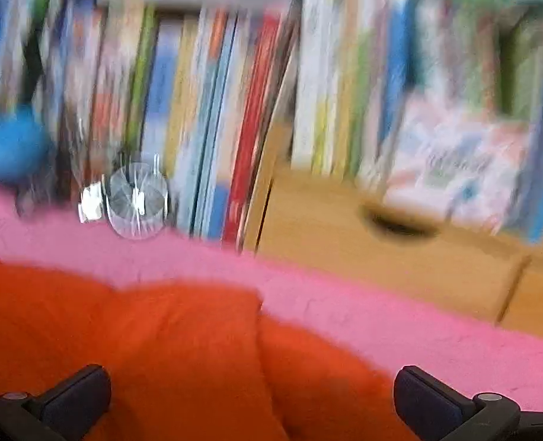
1. Find out if the spot at (351, 189) is farther than 80cm from the camera
A: Yes
B: No
B
2. Estimate how far from the lens the spot at (504, 11) is.
A: 74.3cm
B: 17.7cm
C: 36.3cm
D: 8.6cm
C
3. What's the camera depth reading for the spot at (272, 144)?
A: 37.8cm
B: 68.3cm
C: 20.9cm
A
4. camera to the spot at (425, 42) distance pls
A: 38.9cm
B: 22.3cm
A
